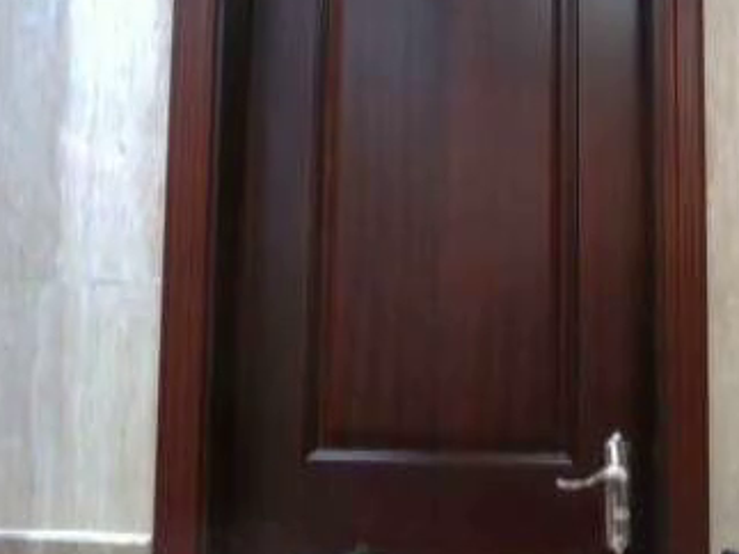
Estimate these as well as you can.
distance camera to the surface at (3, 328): 1.26 metres
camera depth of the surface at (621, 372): 1.17 metres
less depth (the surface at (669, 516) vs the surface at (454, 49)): the surface at (669, 516)
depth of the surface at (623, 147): 1.22 metres
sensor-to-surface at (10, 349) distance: 1.25 metres
